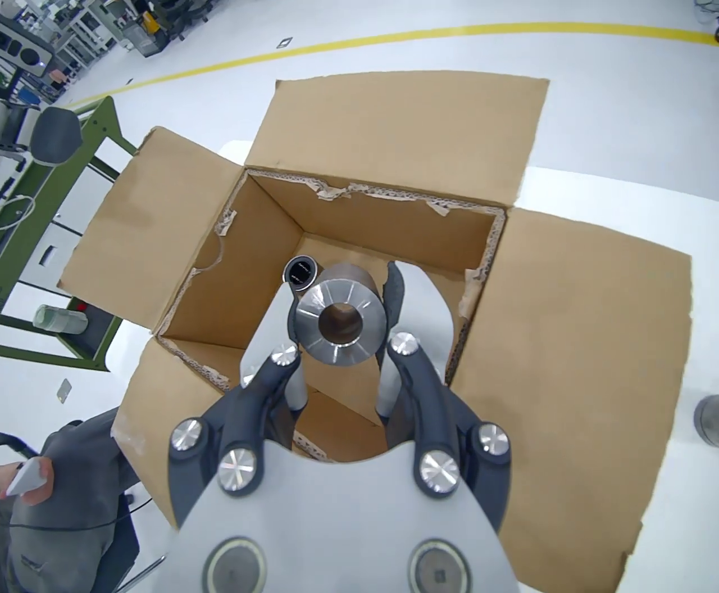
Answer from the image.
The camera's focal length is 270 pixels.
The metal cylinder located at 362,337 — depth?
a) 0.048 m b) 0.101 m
b)
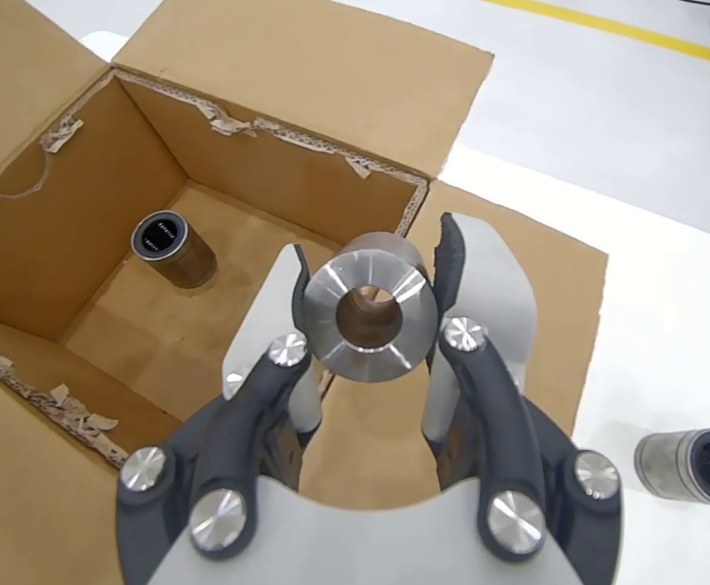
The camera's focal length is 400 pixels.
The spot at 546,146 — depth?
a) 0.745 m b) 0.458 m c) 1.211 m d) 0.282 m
c)
